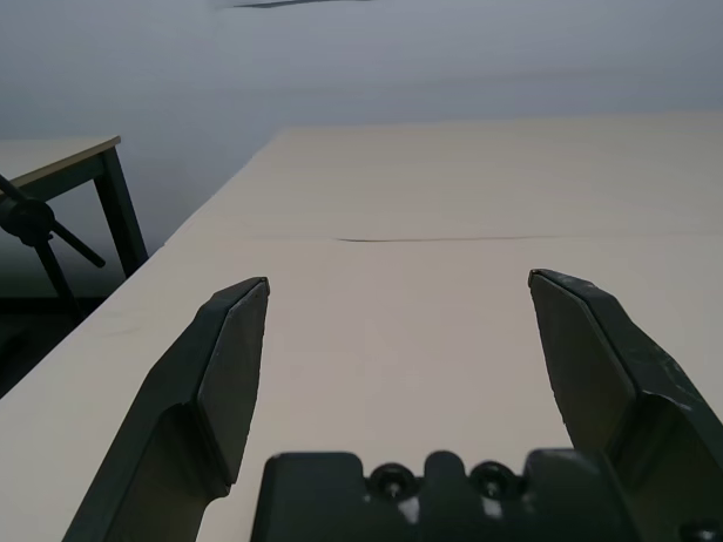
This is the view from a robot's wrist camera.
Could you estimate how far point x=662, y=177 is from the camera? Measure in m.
0.545 meters
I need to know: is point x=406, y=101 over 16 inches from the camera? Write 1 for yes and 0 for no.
1
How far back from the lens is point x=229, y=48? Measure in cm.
95.7 centimeters
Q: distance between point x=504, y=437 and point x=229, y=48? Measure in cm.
97.2 centimeters
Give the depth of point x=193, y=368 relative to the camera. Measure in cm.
8.4 centimeters
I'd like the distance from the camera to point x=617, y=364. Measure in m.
0.081 meters
